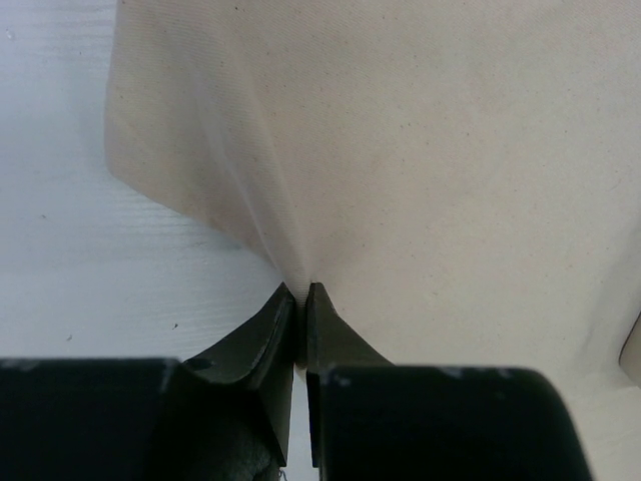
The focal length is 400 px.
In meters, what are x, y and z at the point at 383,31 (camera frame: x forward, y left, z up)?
(0.135, -0.022, 0.074)

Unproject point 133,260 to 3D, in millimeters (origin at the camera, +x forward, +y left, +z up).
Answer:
(162, 76, -6)

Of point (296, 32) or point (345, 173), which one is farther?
point (345, 173)

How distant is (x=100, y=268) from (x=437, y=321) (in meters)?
0.163

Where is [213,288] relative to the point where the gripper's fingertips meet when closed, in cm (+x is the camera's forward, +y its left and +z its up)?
(2.6, 4.2, -0.2)

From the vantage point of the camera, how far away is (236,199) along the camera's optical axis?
155mm

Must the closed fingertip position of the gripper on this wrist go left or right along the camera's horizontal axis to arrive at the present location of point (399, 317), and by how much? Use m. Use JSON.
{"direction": "right", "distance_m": 0.046}

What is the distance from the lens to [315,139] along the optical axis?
149 mm

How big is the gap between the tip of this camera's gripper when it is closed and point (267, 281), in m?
0.033

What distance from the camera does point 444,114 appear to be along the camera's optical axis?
153 mm

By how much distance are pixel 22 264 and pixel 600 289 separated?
28.4cm

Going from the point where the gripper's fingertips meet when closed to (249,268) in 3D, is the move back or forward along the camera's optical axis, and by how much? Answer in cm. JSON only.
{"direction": "forward", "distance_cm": 2.3}

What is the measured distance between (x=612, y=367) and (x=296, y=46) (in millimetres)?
280

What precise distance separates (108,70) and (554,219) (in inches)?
7.81

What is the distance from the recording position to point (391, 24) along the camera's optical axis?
13.4 cm

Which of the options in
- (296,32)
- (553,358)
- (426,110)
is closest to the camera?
(296,32)

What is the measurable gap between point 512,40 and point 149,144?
0.138m

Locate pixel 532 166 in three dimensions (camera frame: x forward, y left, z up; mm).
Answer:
(173, -95, 35)

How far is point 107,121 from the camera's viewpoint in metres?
0.134

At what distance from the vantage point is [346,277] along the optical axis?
18.3cm

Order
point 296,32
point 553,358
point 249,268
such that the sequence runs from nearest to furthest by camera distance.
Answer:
point 296,32 < point 249,268 < point 553,358

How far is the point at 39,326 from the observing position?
16.9cm

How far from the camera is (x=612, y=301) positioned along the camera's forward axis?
22.5cm

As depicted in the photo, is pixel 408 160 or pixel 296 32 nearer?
pixel 296 32

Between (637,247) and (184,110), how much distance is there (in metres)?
0.233

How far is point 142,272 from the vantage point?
0.542 feet
